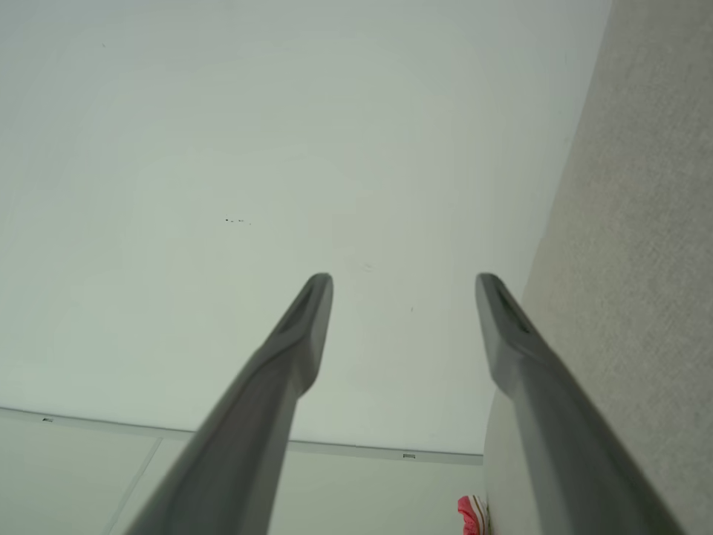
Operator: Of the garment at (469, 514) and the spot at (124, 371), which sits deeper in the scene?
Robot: spot at (124, 371)
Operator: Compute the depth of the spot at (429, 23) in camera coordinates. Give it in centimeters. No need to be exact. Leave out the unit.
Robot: 47
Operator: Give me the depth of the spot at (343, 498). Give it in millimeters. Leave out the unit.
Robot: 1048
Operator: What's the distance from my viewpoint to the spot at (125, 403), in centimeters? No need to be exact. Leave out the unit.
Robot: 123
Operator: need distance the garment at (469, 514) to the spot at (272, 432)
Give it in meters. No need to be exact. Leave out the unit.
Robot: 0.68
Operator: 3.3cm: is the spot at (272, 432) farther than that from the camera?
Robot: yes
